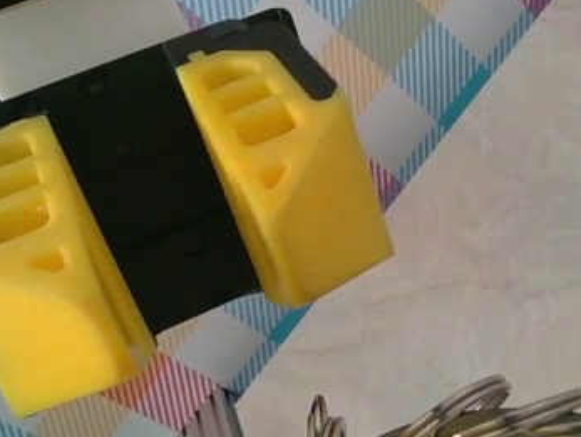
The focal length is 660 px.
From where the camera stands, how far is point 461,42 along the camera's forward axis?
2.607 feet

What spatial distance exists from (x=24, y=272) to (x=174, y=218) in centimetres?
7.1

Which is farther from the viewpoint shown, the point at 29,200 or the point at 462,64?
the point at 462,64

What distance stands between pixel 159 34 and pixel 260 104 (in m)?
0.058

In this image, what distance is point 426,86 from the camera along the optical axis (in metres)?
0.799

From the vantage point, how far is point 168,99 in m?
0.158

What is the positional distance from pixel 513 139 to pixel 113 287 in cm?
59.7

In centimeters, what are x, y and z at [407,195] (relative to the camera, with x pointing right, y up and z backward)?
(13.3, 2.6, -74.4)

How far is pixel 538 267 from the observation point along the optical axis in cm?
51.8

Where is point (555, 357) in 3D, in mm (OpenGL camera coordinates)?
(186, -98, -453)

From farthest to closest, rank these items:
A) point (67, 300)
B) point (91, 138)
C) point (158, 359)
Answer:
point (158, 359), point (91, 138), point (67, 300)

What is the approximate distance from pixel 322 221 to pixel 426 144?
2.439 feet

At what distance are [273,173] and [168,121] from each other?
0.205 ft

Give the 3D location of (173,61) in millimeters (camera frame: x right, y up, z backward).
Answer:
(-25, 34, -143)

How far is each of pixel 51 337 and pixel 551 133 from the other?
1.907ft

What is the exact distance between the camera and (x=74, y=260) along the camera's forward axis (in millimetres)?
100

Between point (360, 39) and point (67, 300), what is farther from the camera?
point (360, 39)

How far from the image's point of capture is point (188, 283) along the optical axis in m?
0.171

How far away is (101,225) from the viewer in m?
0.164

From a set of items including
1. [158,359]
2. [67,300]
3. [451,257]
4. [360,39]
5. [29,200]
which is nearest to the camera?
[67,300]

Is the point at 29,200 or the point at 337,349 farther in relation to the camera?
the point at 337,349

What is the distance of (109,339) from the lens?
0.093m

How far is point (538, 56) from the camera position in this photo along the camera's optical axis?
2.273ft
